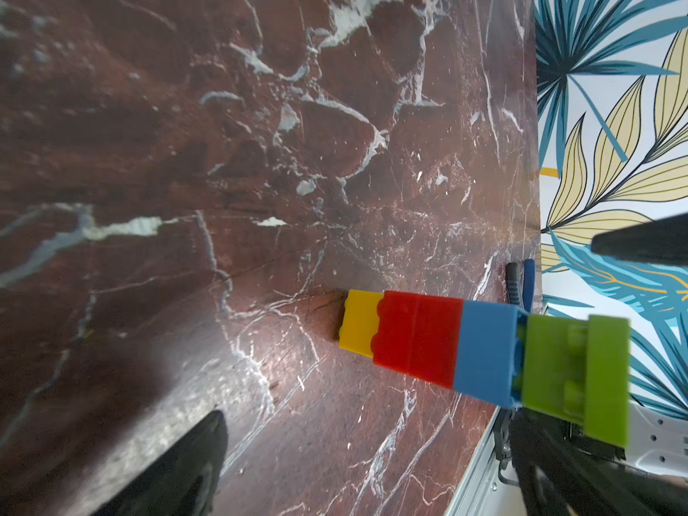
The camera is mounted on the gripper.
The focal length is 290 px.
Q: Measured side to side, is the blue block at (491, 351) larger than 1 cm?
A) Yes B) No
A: A) Yes
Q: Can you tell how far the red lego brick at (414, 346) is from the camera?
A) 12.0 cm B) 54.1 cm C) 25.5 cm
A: A) 12.0 cm
